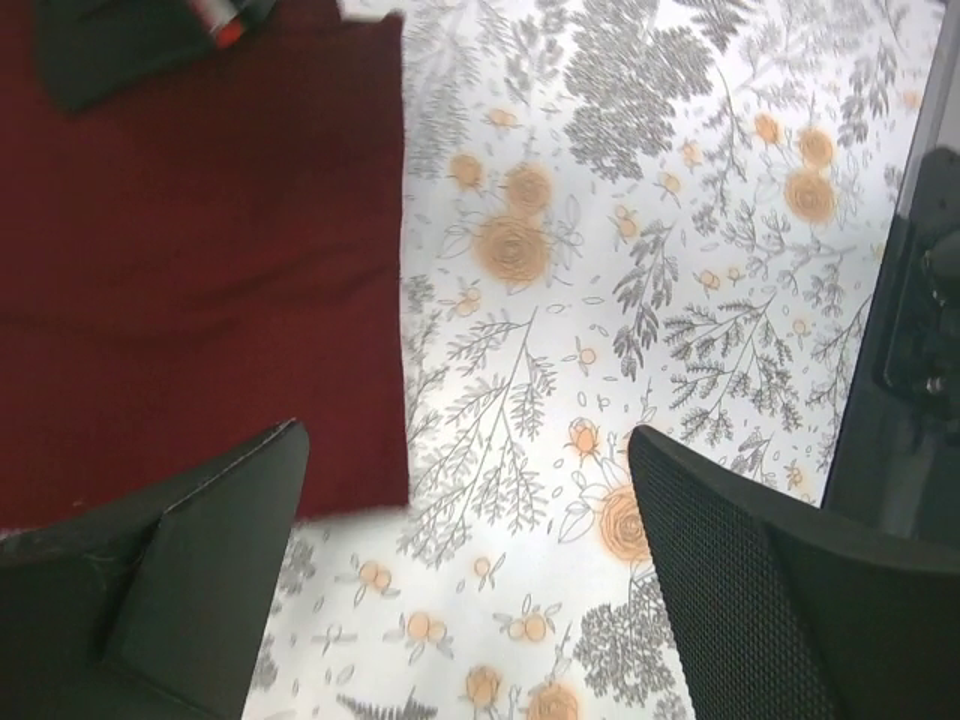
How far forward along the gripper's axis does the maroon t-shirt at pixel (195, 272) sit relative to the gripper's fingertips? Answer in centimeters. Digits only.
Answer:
14.1
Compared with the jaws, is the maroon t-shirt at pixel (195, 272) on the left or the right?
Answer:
left
